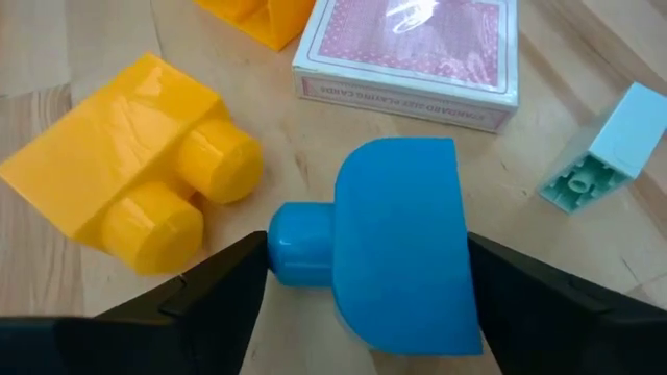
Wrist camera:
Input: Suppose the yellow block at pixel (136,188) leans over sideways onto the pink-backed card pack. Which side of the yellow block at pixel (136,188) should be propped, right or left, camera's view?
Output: right
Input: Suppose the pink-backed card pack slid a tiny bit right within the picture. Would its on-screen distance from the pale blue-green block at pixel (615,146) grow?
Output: no
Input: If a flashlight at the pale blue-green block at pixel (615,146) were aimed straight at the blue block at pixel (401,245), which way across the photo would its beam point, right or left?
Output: left
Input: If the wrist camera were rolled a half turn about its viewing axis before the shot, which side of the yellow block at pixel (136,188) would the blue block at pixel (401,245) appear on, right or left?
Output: left
